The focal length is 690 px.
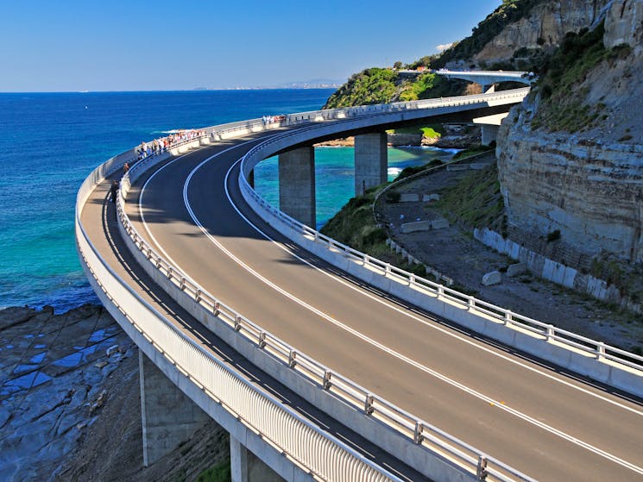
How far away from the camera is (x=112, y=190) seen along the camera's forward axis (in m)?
40.3

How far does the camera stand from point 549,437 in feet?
52.6

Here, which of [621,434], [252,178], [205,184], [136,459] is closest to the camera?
[621,434]

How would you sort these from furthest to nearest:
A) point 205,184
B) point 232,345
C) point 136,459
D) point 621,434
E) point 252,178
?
point 252,178, point 205,184, point 136,459, point 232,345, point 621,434

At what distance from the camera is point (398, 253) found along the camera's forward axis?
4156cm

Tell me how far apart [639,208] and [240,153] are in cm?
3430

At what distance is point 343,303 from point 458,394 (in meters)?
7.37

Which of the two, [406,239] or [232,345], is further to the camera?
[406,239]

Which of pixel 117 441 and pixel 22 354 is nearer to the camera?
pixel 117 441

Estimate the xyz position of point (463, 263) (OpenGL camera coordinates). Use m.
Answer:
(7.85, -1.24, -38.00)

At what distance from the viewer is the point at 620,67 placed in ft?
114

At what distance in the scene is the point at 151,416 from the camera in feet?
86.3

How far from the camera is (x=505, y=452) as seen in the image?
602 inches

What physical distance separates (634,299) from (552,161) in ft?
28.8

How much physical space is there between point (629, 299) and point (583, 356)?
425 inches

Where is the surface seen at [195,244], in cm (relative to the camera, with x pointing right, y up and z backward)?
(-596, -16, -3241)

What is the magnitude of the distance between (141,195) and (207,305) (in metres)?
21.5

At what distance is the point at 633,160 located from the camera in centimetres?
2955

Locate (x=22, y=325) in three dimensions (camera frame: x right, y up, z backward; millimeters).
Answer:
(-20527, -5814, -47125)

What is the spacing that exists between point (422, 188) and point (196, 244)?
32755 mm

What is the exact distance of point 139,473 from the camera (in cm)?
2664

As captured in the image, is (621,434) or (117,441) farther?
(117,441)

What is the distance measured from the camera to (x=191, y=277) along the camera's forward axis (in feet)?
89.1
